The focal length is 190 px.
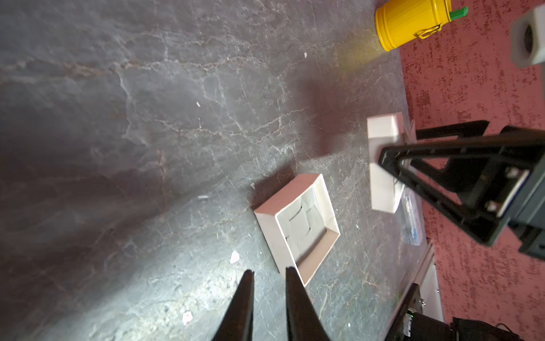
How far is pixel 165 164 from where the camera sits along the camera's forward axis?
0.134 metres

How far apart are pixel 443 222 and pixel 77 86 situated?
2.579ft

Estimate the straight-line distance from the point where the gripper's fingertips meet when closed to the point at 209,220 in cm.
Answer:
7.5

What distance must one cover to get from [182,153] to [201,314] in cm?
11.2

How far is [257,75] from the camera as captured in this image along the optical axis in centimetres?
19.6

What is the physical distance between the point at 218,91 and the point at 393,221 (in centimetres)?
41.7

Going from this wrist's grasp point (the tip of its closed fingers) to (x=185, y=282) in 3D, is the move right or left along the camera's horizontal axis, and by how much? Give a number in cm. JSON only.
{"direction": "left", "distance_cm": 6.0}

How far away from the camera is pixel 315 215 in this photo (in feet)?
0.691

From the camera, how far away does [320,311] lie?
0.228m

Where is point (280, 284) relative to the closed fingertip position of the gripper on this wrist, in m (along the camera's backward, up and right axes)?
(-0.097, -0.057, 0.010)

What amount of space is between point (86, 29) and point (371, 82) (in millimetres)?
430

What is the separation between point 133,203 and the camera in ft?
0.396

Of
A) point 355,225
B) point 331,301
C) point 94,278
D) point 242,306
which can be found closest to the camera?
point 242,306

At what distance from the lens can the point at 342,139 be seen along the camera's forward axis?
294 millimetres

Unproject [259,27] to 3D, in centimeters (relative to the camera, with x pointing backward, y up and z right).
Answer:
(-20.3, 14.1, -1.2)

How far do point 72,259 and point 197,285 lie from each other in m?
0.074

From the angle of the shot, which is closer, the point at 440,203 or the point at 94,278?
the point at 94,278

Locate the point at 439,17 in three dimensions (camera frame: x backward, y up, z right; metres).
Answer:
(-0.371, 0.275, 0.327)

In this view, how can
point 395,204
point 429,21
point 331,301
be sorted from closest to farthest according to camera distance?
point 395,204, point 331,301, point 429,21

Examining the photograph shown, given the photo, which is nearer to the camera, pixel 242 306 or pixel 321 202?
pixel 242 306

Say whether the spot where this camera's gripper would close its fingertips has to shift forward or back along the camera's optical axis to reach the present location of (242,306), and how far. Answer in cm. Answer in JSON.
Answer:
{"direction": "back", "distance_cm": 2.5}

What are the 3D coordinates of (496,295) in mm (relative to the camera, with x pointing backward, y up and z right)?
(-504, -311, 597)

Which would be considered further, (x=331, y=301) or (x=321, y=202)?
(x=331, y=301)

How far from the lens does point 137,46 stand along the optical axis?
0.129 m

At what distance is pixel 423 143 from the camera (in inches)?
5.47

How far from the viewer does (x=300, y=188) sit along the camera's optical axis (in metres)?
0.182
